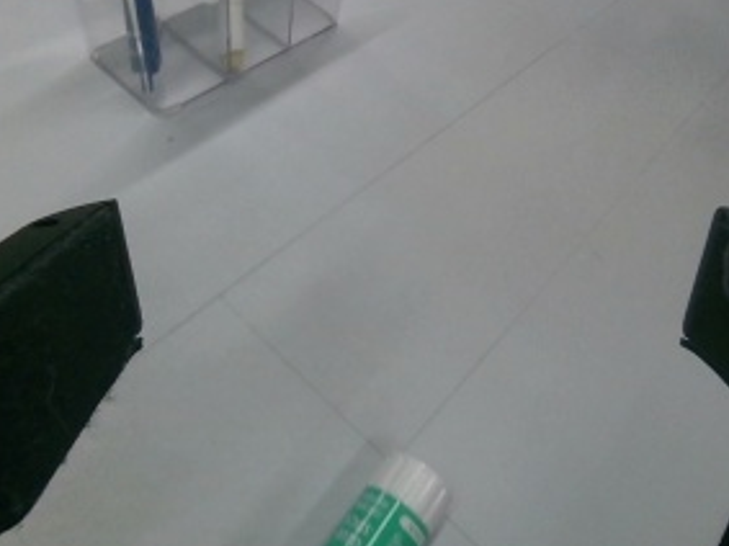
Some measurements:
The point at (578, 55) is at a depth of 0.353 metres.
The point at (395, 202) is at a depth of 0.262 metres.
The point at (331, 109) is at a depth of 0.288 metres.
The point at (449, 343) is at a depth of 0.227 metres.
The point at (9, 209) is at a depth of 0.227 metres.
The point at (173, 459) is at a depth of 0.187 metres.
